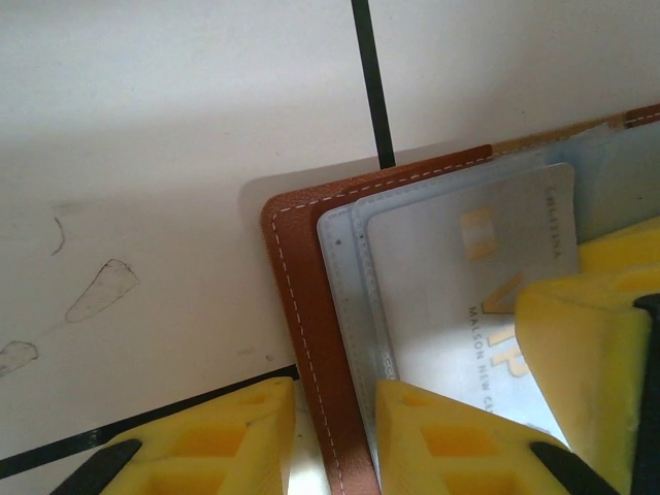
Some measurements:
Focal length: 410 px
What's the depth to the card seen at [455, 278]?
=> 9.4 centimeters
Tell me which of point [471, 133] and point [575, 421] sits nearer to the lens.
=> point [575, 421]
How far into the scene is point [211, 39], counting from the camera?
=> 8.0 centimeters
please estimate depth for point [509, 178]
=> 9.6 centimeters
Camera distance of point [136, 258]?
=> 8.2 centimeters
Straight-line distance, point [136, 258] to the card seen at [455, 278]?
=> 6.9 centimeters
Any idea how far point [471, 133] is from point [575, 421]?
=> 6.6 centimeters
